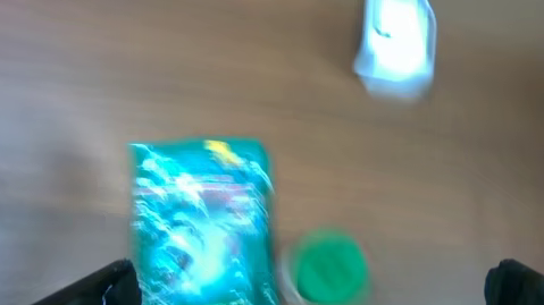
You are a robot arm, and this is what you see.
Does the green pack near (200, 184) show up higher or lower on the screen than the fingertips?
Higher.

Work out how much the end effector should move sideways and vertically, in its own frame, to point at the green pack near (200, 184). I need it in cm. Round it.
Left 13 cm, then down 13 cm.

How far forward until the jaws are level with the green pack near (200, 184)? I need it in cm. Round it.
27 cm.

